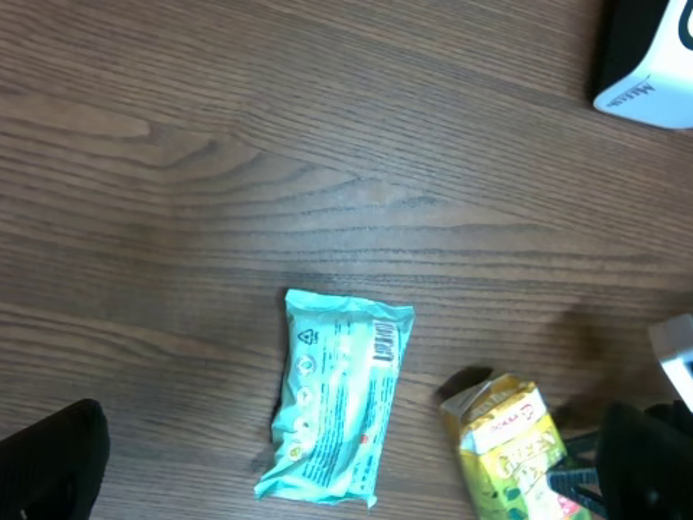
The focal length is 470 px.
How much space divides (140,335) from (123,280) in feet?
0.115

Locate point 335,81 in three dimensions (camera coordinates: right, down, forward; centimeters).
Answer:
(-0.7, -11.5, 30.3)

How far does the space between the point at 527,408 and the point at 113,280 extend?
0.262m

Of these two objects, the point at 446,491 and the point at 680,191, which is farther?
the point at 680,191

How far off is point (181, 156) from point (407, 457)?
0.810 feet

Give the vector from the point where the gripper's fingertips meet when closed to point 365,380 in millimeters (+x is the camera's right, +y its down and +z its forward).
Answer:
(13, 39, 190)

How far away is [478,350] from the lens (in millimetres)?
327

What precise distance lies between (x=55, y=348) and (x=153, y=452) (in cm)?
8.6

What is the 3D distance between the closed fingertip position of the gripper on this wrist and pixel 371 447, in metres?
0.207

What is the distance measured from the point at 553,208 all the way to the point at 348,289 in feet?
0.523

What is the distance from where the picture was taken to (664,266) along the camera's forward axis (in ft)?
1.161

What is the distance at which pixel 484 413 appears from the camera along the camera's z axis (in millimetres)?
282

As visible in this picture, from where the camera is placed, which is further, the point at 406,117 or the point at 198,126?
the point at 406,117

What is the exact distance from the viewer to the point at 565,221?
0.337 metres

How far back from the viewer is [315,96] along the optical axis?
301mm

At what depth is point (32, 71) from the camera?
10.61 inches

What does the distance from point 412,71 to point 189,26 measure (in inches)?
5.63

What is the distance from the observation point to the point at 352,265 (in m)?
0.309

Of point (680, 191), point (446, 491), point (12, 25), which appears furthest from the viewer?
point (680, 191)

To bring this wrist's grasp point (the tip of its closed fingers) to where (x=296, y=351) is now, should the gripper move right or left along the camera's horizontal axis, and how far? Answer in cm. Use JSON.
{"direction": "left", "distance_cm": 2.9}

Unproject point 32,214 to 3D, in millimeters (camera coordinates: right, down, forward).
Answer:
(-184, -27, 272)

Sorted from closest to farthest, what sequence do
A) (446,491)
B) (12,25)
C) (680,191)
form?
(12,25)
(446,491)
(680,191)

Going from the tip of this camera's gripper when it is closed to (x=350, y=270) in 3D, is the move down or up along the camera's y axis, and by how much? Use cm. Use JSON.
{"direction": "up", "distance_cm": 2.7}

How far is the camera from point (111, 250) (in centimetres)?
28.1

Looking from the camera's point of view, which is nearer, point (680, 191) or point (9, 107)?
point (9, 107)

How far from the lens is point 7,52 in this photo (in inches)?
10.51

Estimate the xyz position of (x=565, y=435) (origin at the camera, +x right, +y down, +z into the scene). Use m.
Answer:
(0.161, 0.129, 0.343)
